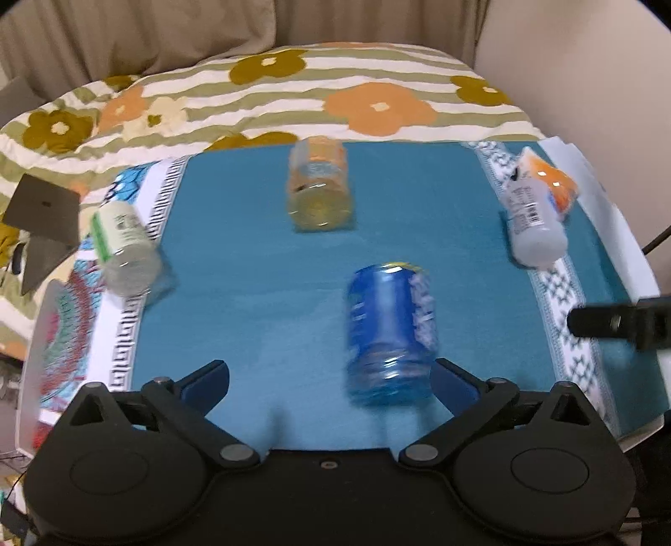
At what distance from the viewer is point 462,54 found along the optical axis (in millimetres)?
1001

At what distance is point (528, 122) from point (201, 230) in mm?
852

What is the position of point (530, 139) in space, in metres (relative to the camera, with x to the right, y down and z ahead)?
(0.494, -0.373, 0.585)

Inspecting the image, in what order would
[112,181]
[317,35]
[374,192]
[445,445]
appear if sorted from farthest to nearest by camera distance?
[317,35] → [112,181] → [374,192] → [445,445]

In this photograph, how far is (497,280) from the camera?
270mm

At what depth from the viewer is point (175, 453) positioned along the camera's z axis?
0.056 meters

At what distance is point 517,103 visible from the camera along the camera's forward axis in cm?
86.6

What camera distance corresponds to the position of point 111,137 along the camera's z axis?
0.733 meters

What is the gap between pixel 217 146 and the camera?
667 mm

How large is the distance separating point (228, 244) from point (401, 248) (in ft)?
0.551

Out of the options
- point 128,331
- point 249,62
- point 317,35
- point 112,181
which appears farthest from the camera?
point 317,35

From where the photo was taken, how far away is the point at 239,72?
2.707ft

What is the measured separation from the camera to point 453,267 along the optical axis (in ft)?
0.912

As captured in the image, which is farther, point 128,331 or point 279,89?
point 279,89

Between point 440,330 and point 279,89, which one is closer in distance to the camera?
point 440,330

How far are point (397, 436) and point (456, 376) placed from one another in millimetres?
124

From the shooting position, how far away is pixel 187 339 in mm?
253

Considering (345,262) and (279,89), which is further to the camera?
(279,89)

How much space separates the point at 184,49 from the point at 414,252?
1.392 meters

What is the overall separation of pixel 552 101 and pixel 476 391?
1115 millimetres

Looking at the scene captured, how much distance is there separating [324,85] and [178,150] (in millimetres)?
448

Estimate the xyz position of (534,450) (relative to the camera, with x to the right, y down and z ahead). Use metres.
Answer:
(0.047, 0.036, 0.053)

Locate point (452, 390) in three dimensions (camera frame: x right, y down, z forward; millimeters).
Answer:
(51, 41, 118)
